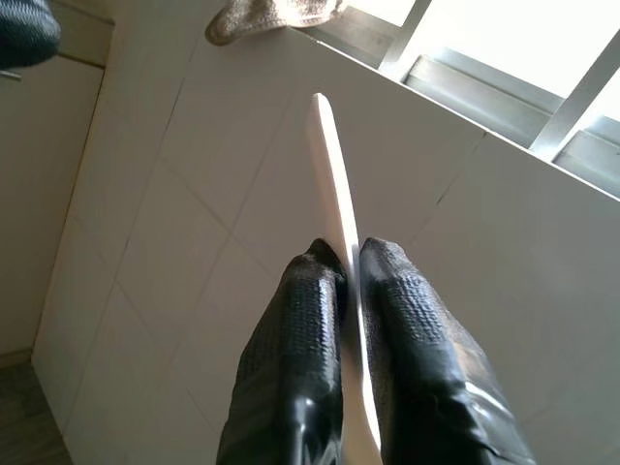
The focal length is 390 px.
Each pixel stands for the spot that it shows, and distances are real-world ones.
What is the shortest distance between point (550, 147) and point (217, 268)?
0.363 meters

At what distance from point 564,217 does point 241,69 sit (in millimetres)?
347

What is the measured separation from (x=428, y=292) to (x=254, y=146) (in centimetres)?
38.4

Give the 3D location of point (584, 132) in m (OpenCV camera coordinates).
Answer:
(0.227, -0.080, 0.324)

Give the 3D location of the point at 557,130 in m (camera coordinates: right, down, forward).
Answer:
(0.196, -0.078, 0.309)

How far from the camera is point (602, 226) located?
0.819ft

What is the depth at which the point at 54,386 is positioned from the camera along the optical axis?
848 mm

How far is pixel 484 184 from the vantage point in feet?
0.957

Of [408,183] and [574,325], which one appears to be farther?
[408,183]

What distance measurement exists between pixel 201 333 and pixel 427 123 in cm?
36.8

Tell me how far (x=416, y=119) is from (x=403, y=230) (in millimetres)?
92

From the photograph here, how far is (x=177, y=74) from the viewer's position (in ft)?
1.682

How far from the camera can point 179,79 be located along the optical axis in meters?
0.512

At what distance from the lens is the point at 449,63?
39.1 cm

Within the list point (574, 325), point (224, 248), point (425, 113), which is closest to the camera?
point (574, 325)

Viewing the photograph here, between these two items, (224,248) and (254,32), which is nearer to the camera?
(254,32)

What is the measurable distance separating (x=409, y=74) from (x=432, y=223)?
18.5 centimetres

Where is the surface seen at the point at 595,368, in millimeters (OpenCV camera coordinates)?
(185, 91, 254)

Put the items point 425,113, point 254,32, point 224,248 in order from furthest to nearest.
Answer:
point 224,248
point 254,32
point 425,113

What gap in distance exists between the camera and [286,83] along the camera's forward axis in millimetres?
400

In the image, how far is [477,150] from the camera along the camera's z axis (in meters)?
0.295

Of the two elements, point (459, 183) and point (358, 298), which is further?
point (459, 183)

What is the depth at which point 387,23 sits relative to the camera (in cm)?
42.6
